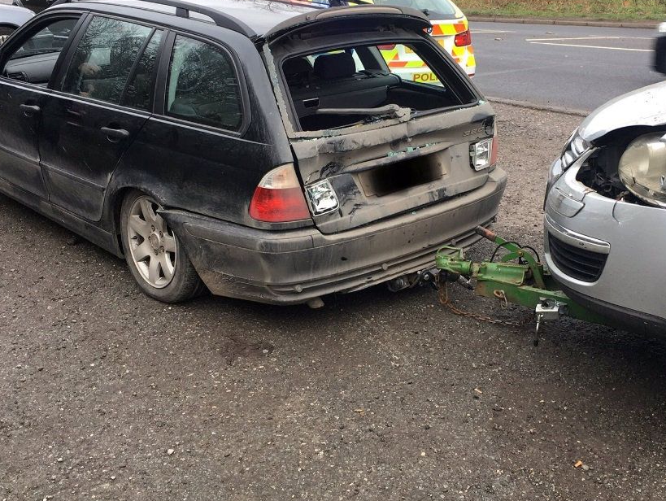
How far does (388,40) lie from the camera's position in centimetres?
433

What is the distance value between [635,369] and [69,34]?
3822 millimetres

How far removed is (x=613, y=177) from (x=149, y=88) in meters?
2.47

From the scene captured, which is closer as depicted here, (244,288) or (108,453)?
(108,453)

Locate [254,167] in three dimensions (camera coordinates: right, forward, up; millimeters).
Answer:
(-365, 3783, 389)

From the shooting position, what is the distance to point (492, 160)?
4632 millimetres

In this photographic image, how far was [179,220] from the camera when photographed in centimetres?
413

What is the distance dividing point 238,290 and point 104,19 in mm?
1970

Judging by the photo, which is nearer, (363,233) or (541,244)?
(363,233)

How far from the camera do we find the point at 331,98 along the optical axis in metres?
4.73

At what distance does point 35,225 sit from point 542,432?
4101 millimetres

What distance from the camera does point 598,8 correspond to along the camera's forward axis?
25.8 meters

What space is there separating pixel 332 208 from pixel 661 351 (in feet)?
5.64

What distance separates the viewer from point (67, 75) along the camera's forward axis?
4969 mm

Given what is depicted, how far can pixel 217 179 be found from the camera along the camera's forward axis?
395 centimetres

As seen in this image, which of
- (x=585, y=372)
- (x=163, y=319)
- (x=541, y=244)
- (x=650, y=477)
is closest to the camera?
(x=650, y=477)

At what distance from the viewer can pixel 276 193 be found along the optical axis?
3.76m

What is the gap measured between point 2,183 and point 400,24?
3068 millimetres

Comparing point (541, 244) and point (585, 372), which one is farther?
point (541, 244)

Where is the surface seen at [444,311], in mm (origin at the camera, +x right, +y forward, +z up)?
(602, 4346, -331)

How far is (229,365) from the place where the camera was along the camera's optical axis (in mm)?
3882

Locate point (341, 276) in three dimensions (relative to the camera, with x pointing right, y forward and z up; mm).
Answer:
(42, 3984, -129)

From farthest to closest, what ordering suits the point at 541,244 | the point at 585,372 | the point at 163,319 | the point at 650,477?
the point at 541,244, the point at 163,319, the point at 585,372, the point at 650,477
